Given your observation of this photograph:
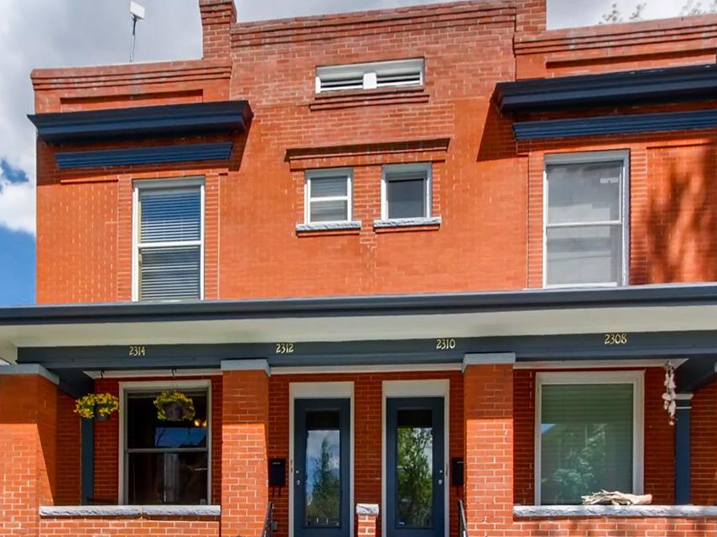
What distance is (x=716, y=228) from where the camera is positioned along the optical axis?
34.8 ft

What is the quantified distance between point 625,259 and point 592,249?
44 centimetres

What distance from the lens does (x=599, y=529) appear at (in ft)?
30.5

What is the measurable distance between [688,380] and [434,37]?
5894mm

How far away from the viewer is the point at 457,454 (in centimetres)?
1076

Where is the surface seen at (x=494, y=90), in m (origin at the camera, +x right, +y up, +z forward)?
(1.88, 2.51, 10.99)

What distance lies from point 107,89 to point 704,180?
8582 mm

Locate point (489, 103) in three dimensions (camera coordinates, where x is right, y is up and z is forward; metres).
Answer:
(1.82, 2.34, 11.05)

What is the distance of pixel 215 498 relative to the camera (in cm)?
1101

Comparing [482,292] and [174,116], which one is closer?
[482,292]

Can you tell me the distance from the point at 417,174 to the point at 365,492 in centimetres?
458

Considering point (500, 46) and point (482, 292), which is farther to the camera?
point (500, 46)

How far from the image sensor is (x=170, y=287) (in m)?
11.2

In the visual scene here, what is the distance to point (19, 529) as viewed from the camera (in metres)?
9.50

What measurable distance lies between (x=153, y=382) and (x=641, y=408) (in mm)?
6892

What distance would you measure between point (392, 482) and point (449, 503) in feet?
2.70

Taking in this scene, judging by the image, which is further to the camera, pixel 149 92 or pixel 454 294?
pixel 149 92

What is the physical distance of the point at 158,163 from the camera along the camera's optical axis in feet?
36.7

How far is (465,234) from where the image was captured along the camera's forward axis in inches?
427

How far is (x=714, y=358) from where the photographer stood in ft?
32.9

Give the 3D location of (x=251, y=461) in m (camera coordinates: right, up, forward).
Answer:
(-1.35, -2.42, 9.56)
